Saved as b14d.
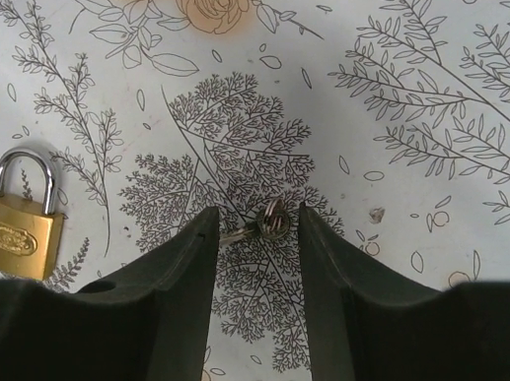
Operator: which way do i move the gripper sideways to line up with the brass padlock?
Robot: Left
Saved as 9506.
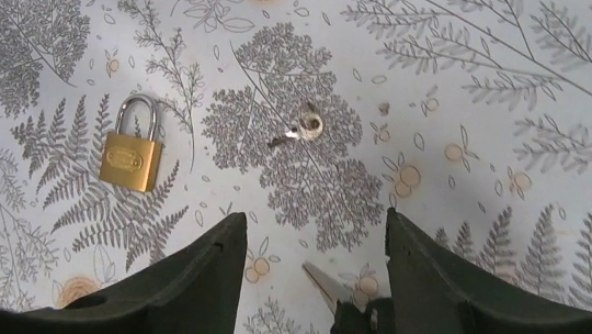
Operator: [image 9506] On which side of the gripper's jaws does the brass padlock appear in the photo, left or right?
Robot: Left
